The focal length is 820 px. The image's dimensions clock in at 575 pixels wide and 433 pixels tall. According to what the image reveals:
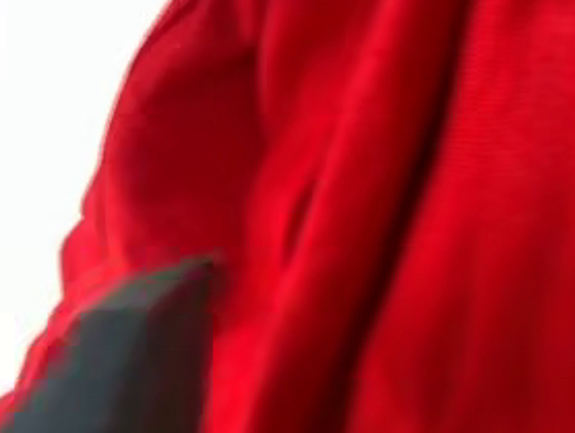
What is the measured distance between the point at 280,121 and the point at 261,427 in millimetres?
70

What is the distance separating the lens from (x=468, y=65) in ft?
0.310

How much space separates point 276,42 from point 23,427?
0.340ft

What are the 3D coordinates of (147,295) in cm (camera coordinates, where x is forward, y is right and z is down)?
(8.9, -1.5, 0.8)

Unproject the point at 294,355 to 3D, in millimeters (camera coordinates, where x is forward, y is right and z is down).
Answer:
(106, 1, 18)

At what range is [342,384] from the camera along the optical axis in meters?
0.106

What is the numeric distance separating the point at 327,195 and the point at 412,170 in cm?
1.3

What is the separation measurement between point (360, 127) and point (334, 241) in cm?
1.6

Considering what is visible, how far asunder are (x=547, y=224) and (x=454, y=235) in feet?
0.042

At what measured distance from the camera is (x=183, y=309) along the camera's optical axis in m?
0.092

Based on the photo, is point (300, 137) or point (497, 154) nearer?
point (497, 154)

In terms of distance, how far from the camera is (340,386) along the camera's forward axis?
10.6 cm

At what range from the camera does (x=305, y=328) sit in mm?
107

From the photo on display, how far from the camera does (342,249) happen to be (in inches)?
4.20

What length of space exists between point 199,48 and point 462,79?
0.289 ft

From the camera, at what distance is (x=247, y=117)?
0.168m

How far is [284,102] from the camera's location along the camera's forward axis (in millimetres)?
157

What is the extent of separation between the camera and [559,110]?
0.082 m

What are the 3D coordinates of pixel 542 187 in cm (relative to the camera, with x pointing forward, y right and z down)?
(8.3, 2.6, -0.3)
